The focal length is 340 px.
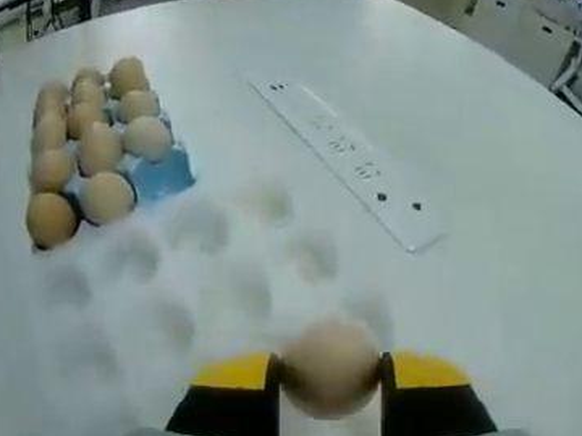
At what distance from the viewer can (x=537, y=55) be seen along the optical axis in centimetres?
162.9

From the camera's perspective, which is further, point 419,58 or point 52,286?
point 419,58

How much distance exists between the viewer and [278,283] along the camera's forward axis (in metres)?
0.206

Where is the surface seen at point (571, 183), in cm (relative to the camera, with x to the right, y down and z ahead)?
(38.1, -4.2, 34.7)

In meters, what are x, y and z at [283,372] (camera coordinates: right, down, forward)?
(-0.004, 0.052, 0.107)

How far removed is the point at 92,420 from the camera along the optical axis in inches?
5.41

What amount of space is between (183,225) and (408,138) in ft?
0.859

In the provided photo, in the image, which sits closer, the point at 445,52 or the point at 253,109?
the point at 253,109

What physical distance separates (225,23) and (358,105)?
0.337 metres

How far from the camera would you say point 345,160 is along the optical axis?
31.9 centimetres

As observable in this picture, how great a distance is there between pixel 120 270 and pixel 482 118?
0.472m

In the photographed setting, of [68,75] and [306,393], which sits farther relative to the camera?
[68,75]

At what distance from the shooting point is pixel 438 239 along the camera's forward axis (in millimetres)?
267

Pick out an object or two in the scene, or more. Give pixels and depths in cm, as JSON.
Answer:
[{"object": "white table", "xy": [537, 231], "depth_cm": 28.2}, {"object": "white tray", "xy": [157, 296], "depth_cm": 19.0}, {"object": "long white strip", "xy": [351, 162], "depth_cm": 31.9}, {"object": "blue egg tray", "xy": [162, 176], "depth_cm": 24.7}]

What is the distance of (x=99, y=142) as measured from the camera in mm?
235

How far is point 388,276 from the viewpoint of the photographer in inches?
9.47

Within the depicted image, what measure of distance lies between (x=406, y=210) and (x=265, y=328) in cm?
16.7

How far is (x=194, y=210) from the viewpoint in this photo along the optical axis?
0.229 meters
